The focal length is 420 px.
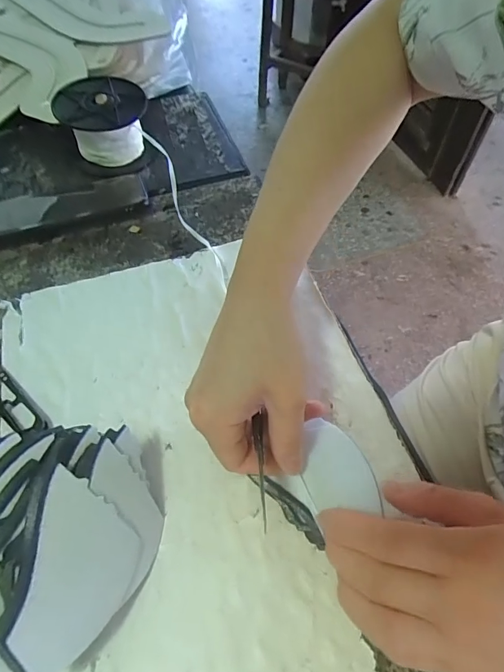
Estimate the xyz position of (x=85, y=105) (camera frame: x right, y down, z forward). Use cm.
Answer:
(-17.4, -24.1, 43.7)

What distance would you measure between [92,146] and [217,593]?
43.4 cm

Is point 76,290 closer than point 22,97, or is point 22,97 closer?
point 76,290

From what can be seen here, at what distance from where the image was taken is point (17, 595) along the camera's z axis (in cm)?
19.5

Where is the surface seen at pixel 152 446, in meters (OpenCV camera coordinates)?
(-0.067, 0.075, 0.283)

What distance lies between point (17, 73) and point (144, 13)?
0.626ft

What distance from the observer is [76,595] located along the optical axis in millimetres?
207

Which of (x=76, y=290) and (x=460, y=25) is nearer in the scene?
(x=460, y=25)

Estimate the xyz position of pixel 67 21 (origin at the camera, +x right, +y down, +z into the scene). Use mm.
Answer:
(-244, -418, 555)

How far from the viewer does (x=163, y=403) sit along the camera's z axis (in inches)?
11.94

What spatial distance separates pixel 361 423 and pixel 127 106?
395 mm

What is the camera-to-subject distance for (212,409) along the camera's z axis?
225 mm

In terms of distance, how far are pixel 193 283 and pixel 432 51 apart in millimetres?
233

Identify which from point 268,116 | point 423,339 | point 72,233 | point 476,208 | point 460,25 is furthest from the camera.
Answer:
point 268,116

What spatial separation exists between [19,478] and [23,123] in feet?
1.551

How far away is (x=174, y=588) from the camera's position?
0.778 ft

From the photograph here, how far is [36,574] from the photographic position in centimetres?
19.9

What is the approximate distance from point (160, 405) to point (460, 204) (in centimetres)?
168.3

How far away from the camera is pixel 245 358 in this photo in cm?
22.5

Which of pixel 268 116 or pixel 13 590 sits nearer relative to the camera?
pixel 13 590

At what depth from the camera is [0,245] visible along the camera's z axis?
0.393 m

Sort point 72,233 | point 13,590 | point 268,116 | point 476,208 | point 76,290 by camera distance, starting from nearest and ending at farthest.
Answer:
point 13,590 < point 76,290 < point 72,233 < point 476,208 < point 268,116

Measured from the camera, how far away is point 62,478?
0.220m
